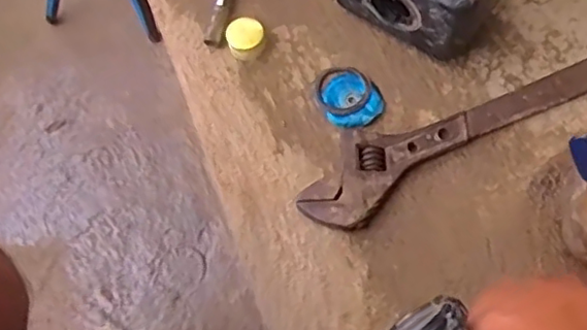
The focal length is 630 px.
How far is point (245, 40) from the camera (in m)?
0.516
